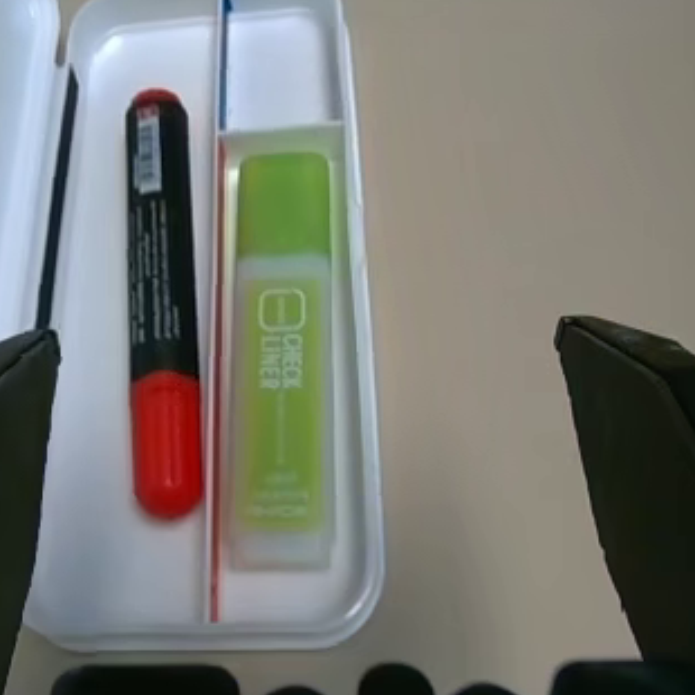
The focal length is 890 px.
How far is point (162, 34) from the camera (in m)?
0.28
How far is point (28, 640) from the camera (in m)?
0.20
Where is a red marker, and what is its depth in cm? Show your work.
Pixel: (158, 124)
Opposite edges: (130, 304), (193, 302)
Size in the image = √((193 - 130)² + (304 - 302)²) = 63 px
Real size ≈ 1.6 cm
Distance = focal length · real size / size in the image = 890 · 1.6 / 63 = 22.6 cm
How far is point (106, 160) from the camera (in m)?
0.26
